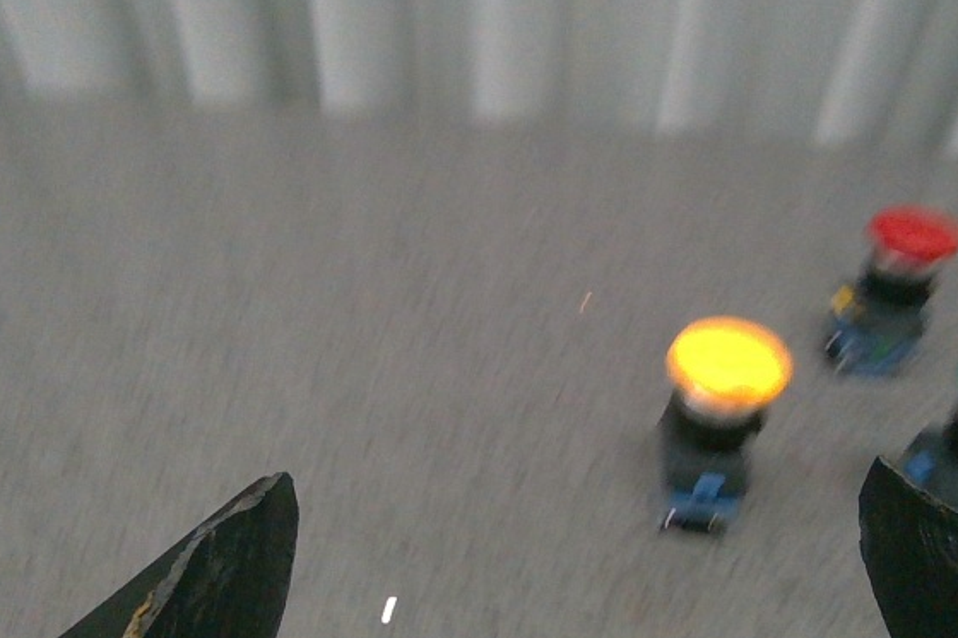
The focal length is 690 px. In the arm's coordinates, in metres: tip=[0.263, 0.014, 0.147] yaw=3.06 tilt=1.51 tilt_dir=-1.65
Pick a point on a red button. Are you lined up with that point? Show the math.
Red button: at (921, 233)
Where the gripper would land if lowered vertically: below the image
Error right in the image ≈ 0.171 m
Error up in the image ≈ 0.197 m
Image right, in the arm's axes = (cos(yaw), sin(yaw)) = (cos(3.06), sin(3.06)) = (-0.997, 0.082)
Image up, in the arm's axes = (-sin(yaw), cos(yaw)) = (-0.082, -0.997)
Move = error right × image right + error up × image up = 0.171 × (-0.997, 0.082) + 0.197 × (-0.082, -0.997) = (-0.187, -0.182) m
New position = tip + move = (0.263, 0.014) + (-0.187, -0.182) = (0.076, -0.168) m
Length of the move = √((-0.187)² + (-0.182)²) = 0.261 m
Lined up (within 0.02 m)? 0.261 ≥ 0.02, so no
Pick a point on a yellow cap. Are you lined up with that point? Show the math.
Yellow cap: at (727, 360)
Where the gripper would land if lowered vertically: below the image
Error right in the image ≈ 0.065 m
Error up in the image ≈ 0.110 m
Image right, in the arm's axes = (cos(yaw), sin(yaw)) = (cos(3.06), sin(3.06)) = (-0.997, 0.082)
Image up, in the arm's axes = (-sin(yaw), cos(yaw)) = (-0.082, -0.997)
Move = error right × image right + error up × image up = 0.065 × (-0.997, 0.082) + 0.110 × (-0.082, -0.997) = (-0.074, -0.104) m
New position = tip + move = (0.263, 0.014) + (-0.074, -0.104) = (0.189, -0.090) m
Length of the move = √((-0.074)² + (-0.104)²) = 0.128 m
Lined up (within 0.02 m)? 0.128 ≥ 0.02, so no
